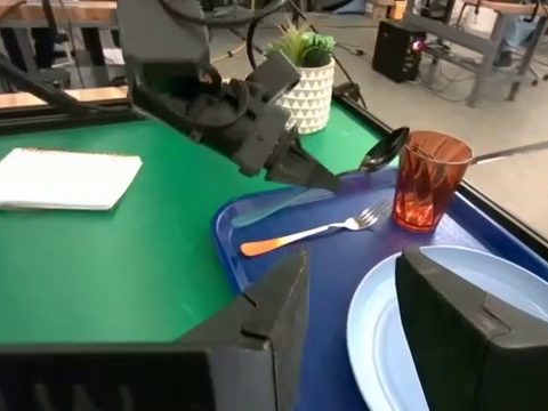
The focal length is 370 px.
From the camera's view, if the gripper moved a little leftward, would the space between it and the cup get larger or smaller? larger
Were the cup moved across to the gripper's other side, would it appear right of the gripper in the image? no
Pushing the plate seen at (x=387, y=378) rightward: does that bring it nearer the image centre? no
